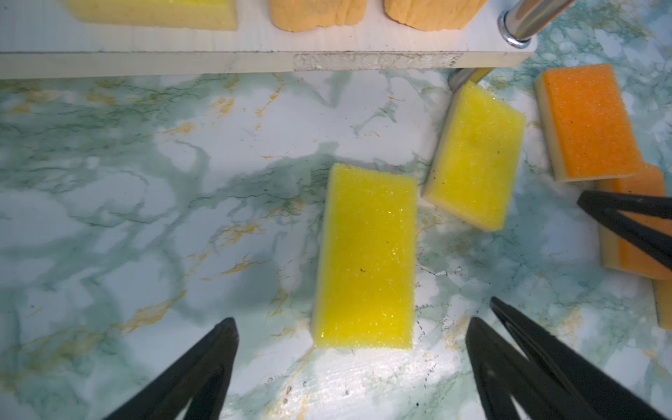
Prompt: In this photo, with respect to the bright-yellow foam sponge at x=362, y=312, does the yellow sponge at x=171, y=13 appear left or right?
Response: left

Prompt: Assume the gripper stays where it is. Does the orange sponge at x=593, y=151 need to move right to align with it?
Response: Nope.

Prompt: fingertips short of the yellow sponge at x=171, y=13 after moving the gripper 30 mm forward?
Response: Yep.

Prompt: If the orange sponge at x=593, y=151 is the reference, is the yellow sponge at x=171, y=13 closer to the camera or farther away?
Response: closer

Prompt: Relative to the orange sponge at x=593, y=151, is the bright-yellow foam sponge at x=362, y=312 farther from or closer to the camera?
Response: closer

